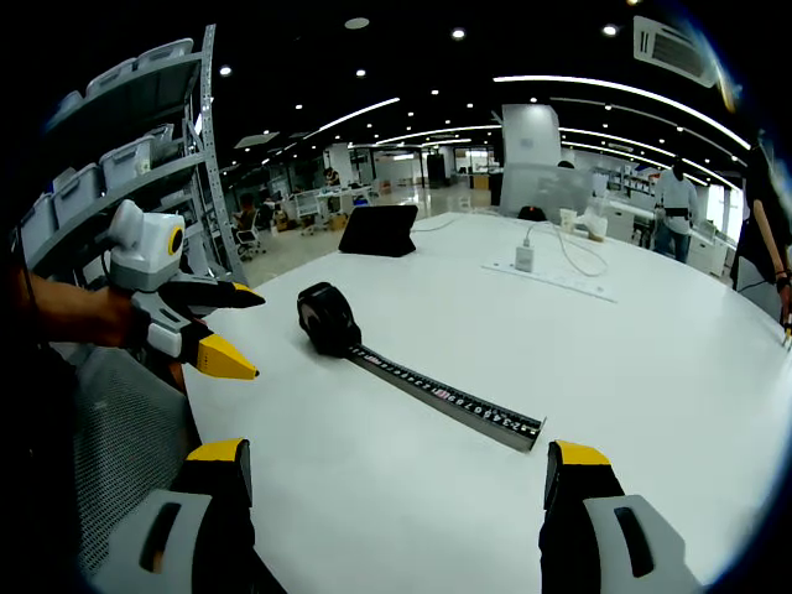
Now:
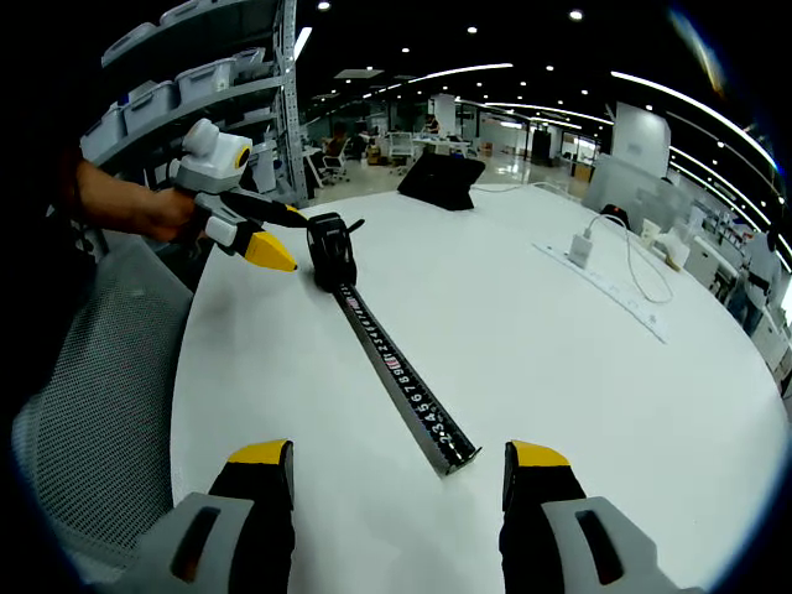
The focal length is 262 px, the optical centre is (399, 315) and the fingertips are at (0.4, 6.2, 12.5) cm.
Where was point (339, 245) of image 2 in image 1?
[344, 311]
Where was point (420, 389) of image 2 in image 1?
[476, 403]
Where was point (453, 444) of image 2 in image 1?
[524, 427]
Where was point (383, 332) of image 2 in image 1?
[416, 374]
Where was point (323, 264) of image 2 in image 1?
[326, 334]
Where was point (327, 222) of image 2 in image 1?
[323, 292]
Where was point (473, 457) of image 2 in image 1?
[541, 428]
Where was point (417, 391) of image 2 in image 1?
[475, 405]
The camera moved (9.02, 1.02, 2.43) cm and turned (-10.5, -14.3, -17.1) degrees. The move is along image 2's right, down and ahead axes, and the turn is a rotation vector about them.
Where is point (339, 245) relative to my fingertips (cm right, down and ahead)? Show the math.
Match in image 1: (344, 311)
Lens distortion: small
Corrected for the turn = (344, 311) rotated by (10.5, 14.3, 17.1) degrees = (420, 257)
Parallax in x = 420 − 339 = 81 px
Pixels from centre = 420 − 399 = 21 px
Depth = (focal length × move right − pixels from centre × move ahead) / parallax = (262 × 9.02 − 21 × 2.43) / 81 = (2363.24 − 51.03) / 81 = 2312.21 / 81 = 28.5 cm
Right of the camera ≈ -6.8 cm
Down from the camera ≈ -8.0 cm
From the fingertips = (right, down, depth) − fingertips = (-6.8, -8.0, 28.5) − (0.4, 6.2, 12.5) = (-7.2, -14.2, 16.0) cm
Between the fingers? no
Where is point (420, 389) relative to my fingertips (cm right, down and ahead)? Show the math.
Match in image 1: (476, 403)
Lens distortion: small
Corrected for the turn = (476, 403) rotated by (10.5, 14.3, 17.1) degrees = (522, 388)
Parallax in x = 522 − 420 = 102 px
Pixels from centre = 522 − 399 = 123 px
Depth = (focal length × move right − pixels from centre × move ahead) / parallax = (262 × 9.02 − 123 × 2.43) / 102 = (2363.24 − 298.89) / 102 = 2064.35 / 102 = 20.2 cm
Right of the camera = (x − centre x) × depth / focal length = (420 − 399) × 20.2 / 262 = 1.6 cm
Down from the camera = (y − centre y) × depth / focal length = (389 − 315) × 20.2 / 262 = 5.7 cm
From the fingertips = (right, down, depth) − fingertips = (1.6, 5.7, 20.2) − (0.4, 6.2, 12.5) = (1.2, -0.5, 7.7) cm
Between the fingers? no
